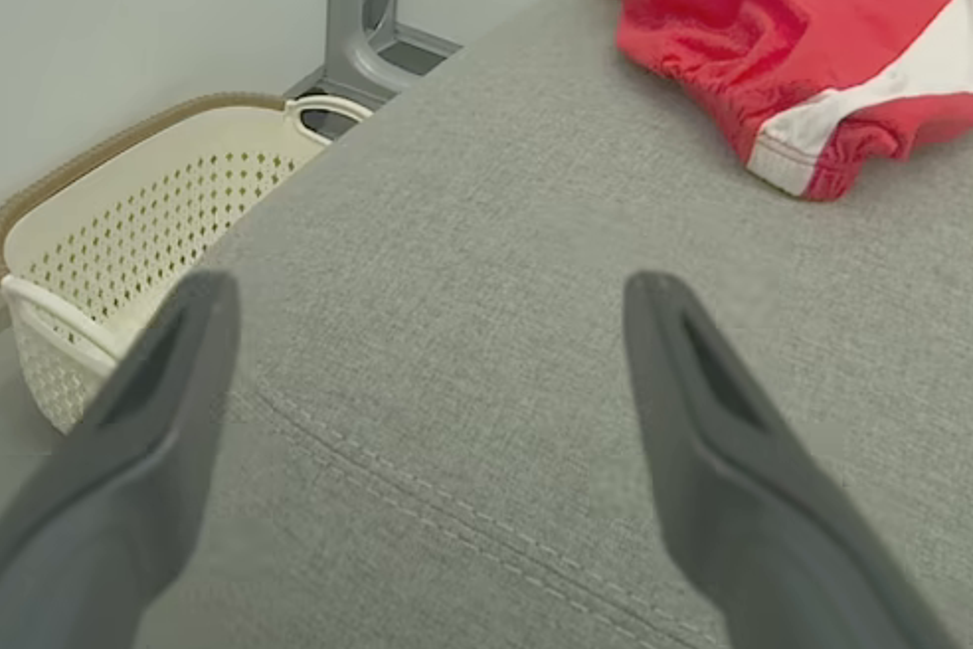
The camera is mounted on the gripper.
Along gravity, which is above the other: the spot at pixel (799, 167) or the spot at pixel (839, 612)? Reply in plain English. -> The spot at pixel (839, 612) is higher.
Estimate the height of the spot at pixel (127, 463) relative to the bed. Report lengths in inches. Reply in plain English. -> It's 5.8 in up.
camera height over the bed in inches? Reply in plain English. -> It's 8.4 in up.
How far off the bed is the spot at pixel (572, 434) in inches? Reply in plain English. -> Its height is 0.0 in.
